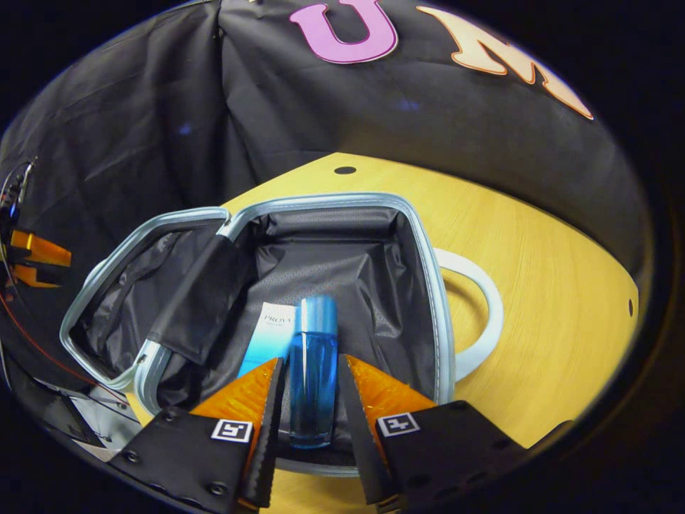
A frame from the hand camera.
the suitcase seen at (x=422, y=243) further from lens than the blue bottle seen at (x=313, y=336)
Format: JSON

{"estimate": true}

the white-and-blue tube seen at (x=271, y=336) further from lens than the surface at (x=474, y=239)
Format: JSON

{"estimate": false}

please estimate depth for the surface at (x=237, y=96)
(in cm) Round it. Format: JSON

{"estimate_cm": 56}

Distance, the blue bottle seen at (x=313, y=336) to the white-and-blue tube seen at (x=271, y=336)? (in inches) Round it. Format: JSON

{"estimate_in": 4}

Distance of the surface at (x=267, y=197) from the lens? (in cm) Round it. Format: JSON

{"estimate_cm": 47}

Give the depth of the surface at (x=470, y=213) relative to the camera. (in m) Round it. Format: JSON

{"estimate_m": 0.37}

